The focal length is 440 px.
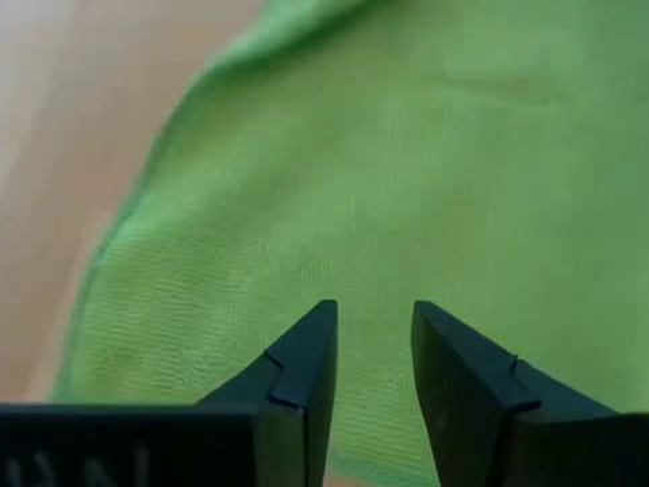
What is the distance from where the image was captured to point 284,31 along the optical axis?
0.652ft

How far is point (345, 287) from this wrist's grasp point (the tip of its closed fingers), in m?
0.054

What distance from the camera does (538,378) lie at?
0.219 feet

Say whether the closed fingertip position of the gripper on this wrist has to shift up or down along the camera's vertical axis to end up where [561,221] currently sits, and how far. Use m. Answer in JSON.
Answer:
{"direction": "up", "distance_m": 0.028}

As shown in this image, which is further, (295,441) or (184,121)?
(184,121)

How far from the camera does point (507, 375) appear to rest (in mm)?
67

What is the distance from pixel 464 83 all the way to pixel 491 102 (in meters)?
0.014

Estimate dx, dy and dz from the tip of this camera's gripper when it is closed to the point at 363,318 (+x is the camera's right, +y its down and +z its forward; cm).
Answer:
(0.1, 0.7, 4.9)

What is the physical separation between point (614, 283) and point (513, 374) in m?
0.112

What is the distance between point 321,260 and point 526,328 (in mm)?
78

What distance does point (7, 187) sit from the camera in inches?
7.65

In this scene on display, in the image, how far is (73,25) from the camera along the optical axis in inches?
8.71

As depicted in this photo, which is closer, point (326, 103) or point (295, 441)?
point (295, 441)

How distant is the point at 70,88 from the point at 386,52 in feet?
0.485

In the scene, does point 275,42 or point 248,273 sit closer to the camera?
point 248,273

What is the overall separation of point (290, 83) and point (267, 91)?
0.42 inches

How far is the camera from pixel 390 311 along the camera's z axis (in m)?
0.158

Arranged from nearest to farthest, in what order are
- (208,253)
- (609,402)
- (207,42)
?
1. (609,402)
2. (208,253)
3. (207,42)

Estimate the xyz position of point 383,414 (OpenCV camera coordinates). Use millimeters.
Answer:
(20, 58, 147)

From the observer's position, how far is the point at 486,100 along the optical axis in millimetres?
181

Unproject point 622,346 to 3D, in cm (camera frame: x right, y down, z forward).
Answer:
(10.2, 3.5, 14.5)

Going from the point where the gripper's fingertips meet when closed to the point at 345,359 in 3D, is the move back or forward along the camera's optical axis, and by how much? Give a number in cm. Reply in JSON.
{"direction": "forward", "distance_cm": 4.6}

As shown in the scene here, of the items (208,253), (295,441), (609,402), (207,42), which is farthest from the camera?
(207,42)

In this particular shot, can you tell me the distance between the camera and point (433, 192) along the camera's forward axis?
17.1cm

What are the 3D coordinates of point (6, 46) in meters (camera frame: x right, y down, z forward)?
(-0.158, -0.098, 0.221)

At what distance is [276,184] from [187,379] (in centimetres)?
8.2

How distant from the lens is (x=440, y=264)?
16.2 cm
